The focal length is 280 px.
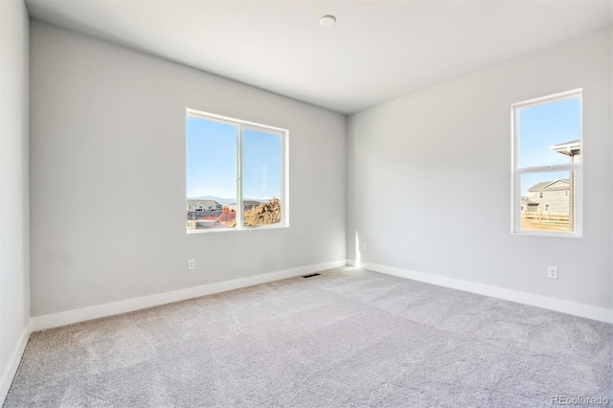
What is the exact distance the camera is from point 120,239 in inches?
109

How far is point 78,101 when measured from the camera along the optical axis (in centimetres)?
259

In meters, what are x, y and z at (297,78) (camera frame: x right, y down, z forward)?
(-0.11, -1.56, 3.53)

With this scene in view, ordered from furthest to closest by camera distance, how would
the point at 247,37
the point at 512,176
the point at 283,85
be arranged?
the point at 283,85 > the point at 512,176 > the point at 247,37

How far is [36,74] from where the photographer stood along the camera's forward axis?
2410 millimetres

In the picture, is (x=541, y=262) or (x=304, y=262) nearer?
(x=541, y=262)

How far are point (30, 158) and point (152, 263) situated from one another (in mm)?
1362

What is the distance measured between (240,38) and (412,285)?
343 centimetres

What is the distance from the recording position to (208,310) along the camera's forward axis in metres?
2.84

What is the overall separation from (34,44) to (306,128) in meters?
3.05

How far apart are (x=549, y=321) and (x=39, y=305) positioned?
4.43 m

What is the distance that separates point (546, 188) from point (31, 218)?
15.9 feet

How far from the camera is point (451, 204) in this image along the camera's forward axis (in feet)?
11.9

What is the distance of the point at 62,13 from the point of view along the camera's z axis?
2344 mm

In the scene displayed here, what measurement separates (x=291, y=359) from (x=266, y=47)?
2.78m

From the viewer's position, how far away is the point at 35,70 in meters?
2.41

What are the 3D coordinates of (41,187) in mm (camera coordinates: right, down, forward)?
(-2243, -142, 2412)

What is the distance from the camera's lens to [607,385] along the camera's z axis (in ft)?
5.40

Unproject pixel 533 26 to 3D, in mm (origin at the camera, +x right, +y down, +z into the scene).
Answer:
(2007, -1567, 2512)

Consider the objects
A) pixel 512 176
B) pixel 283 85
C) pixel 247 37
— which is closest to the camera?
pixel 247 37

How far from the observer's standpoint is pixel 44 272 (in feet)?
7.97

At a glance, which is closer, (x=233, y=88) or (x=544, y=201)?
(x=544, y=201)
